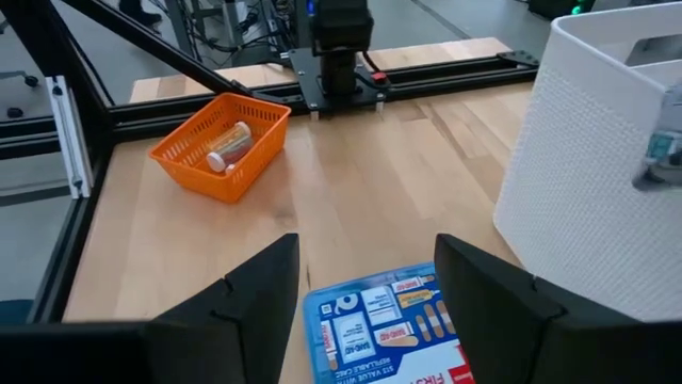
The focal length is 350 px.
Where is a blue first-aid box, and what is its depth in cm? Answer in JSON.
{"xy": [379, 330], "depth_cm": 27.3}
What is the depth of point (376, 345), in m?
0.265
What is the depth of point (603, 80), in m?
0.222
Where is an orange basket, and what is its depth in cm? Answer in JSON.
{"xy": [181, 150], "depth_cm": 43.8}
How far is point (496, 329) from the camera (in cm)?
7.4
